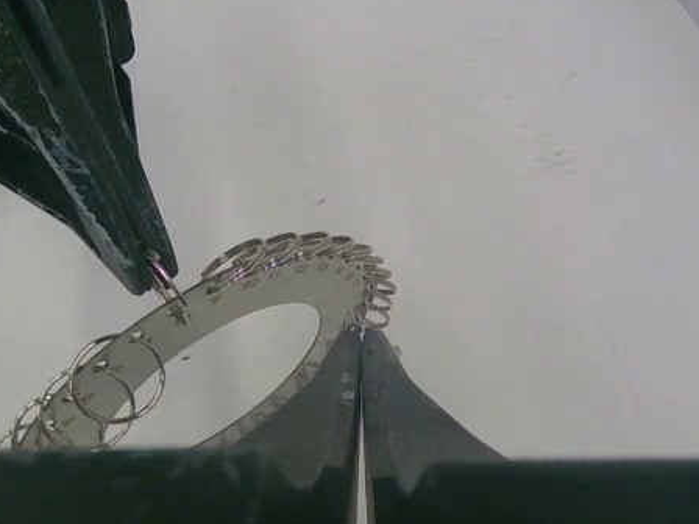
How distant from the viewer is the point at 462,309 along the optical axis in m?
0.40

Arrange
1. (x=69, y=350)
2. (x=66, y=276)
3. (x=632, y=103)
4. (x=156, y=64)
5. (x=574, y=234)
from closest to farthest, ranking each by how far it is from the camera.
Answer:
(x=69, y=350) < (x=66, y=276) < (x=574, y=234) < (x=156, y=64) < (x=632, y=103)

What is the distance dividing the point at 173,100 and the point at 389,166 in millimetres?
177

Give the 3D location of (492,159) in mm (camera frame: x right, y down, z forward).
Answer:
(114, -81, 483)

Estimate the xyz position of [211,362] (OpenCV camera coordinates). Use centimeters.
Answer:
(-8.2, 6.0, 36.5)

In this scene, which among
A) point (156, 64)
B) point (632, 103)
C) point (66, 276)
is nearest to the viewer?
point (66, 276)

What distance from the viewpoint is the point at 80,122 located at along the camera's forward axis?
13.5 centimetres

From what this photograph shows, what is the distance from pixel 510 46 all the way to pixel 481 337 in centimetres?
31.2

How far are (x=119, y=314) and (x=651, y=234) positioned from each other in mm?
384

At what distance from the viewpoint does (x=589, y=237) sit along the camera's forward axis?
0.45 meters

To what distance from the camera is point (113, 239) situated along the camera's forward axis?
0.14 meters

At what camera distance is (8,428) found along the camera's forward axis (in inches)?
13.13

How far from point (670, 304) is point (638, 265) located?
0.04 metres

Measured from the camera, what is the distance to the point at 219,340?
0.37m

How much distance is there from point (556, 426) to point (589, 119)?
28.5 centimetres

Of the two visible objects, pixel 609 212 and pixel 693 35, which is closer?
pixel 609 212

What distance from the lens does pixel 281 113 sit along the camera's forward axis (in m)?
0.49

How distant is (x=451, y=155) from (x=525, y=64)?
14.4 centimetres

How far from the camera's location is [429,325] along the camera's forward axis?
0.40m

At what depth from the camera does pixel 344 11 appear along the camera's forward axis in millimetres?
570

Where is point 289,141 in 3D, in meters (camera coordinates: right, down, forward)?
(-0.046, -0.093, 0.471)

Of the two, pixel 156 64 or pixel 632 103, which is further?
pixel 632 103

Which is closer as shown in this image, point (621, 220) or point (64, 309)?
point (64, 309)
